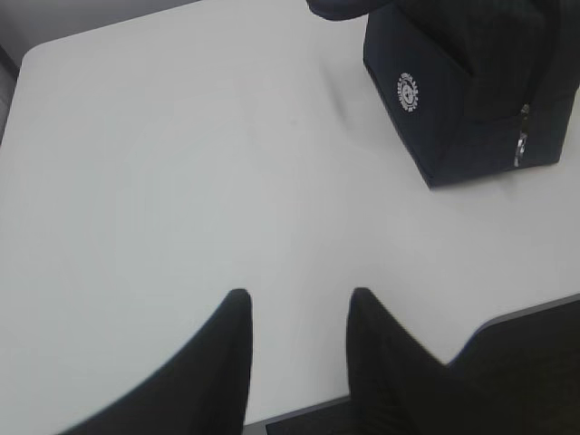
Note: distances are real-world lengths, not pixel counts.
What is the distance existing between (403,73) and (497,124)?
10.2 cm

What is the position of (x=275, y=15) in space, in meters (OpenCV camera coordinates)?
(-0.021, -0.275, 0.658)

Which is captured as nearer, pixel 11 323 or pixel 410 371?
pixel 410 371

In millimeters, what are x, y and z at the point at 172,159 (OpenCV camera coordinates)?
(-134, -50, 511)

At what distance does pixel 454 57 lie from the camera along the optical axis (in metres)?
0.335

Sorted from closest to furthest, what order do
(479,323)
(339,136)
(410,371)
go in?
1. (410,371)
2. (479,323)
3. (339,136)

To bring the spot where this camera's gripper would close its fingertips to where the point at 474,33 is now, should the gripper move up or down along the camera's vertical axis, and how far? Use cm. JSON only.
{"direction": "up", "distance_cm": 14.8}

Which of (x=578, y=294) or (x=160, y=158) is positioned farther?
(x=160, y=158)

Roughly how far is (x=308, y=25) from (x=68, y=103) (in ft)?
1.135

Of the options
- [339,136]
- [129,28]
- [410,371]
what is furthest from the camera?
[129,28]

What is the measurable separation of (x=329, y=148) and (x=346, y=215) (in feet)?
0.298

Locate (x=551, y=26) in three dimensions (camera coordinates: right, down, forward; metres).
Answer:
(0.172, -0.116, 0.295)

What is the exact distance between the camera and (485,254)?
1.249 ft

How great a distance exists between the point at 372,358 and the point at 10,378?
0.404m

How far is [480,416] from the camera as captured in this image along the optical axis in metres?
0.066

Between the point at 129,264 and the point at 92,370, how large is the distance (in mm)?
100

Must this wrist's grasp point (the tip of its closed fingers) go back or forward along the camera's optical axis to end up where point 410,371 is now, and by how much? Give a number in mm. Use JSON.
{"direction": "back", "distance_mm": 41}

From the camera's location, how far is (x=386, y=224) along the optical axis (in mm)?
414

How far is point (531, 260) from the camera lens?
0.371 meters

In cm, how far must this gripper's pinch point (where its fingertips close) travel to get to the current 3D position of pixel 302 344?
25.2

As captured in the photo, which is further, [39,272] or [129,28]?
[129,28]

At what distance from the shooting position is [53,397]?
0.366 m

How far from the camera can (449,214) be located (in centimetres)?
41.0

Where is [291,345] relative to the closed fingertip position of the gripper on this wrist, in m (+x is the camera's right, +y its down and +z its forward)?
(-0.001, 0.083, 0.240)

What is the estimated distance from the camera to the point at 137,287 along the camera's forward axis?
41.5 centimetres

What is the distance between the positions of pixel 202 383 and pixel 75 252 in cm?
42.8

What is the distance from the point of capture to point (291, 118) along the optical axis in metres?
0.520
